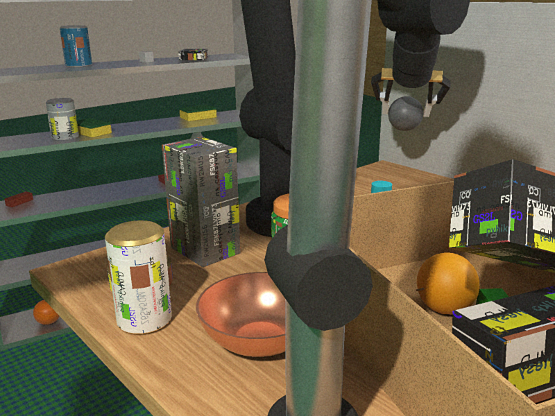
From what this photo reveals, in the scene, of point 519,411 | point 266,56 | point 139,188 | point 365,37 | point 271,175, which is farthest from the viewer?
point 139,188

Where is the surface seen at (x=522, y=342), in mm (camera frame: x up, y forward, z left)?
(-121, 495, -221)

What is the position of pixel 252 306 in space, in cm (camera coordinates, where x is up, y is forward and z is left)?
(-12.1, 67.9, 3.0)

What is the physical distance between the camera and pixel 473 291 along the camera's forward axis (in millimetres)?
644

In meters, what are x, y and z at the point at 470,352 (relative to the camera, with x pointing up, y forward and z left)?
(-0.110, 0.417, -0.147)

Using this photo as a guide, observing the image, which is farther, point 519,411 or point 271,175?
point 271,175

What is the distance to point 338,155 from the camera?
36.5 centimetres

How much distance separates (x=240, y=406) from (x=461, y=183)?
0.305m

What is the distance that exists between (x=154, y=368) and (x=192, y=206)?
0.259m

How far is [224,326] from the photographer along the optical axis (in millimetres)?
646

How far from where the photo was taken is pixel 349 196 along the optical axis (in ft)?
1.257

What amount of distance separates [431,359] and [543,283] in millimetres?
341

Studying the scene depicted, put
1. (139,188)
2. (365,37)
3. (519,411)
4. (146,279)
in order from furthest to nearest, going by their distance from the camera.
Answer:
(139,188) > (146,279) > (519,411) > (365,37)

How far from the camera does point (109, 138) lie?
158.1 centimetres

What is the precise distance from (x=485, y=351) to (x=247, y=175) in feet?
4.604

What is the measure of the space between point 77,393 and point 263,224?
34.93 inches

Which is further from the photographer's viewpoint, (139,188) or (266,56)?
(139,188)

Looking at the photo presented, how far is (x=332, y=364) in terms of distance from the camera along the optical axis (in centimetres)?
42.8

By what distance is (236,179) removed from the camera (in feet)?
2.626

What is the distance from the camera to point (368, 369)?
0.579 m

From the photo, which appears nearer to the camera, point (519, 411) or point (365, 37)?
point (365, 37)

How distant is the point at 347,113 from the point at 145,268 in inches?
13.70

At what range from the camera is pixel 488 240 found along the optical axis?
0.483m
